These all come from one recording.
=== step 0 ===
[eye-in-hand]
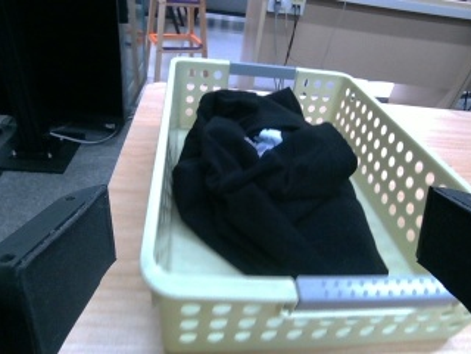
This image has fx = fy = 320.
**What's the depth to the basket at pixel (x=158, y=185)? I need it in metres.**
0.176

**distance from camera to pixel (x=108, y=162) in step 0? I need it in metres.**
1.341

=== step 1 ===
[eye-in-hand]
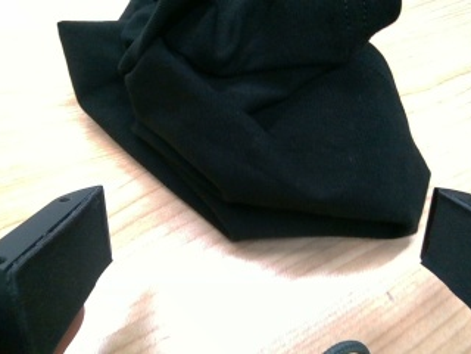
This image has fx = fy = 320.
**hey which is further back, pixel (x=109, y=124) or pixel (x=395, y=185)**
pixel (x=109, y=124)

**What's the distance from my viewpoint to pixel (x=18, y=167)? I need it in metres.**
0.148

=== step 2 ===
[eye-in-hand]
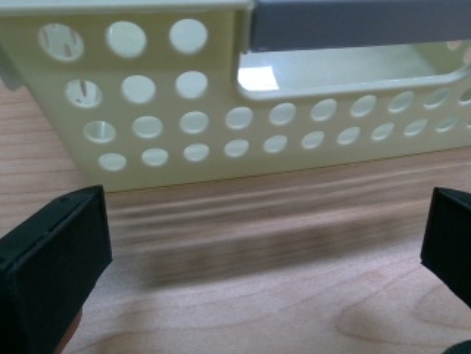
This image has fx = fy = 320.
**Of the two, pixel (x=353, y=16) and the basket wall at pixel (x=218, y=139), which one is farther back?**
basket wall at pixel (x=218, y=139)

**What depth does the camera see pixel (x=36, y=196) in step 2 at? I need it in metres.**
0.130

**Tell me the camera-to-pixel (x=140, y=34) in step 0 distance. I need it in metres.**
1.818

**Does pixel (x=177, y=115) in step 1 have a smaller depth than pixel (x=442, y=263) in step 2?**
no

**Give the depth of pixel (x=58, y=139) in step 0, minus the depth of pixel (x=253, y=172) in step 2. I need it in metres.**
1.255

